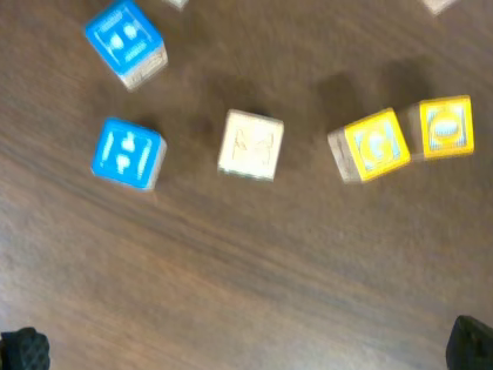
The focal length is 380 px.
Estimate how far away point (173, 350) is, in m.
0.240
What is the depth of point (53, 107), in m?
0.224
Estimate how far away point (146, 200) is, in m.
0.232
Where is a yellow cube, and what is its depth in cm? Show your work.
Position in the image: (372, 135)
Edge pixels: (359, 121), (380, 174)
Size in pixels = sqrt((380 - 359)**2 + (174 - 121)**2) = 57 px
Real size ~ 3.1 cm
Distance = focal length * real size / size in pixels = 380 * 3.1 / 57 = 20.7 cm
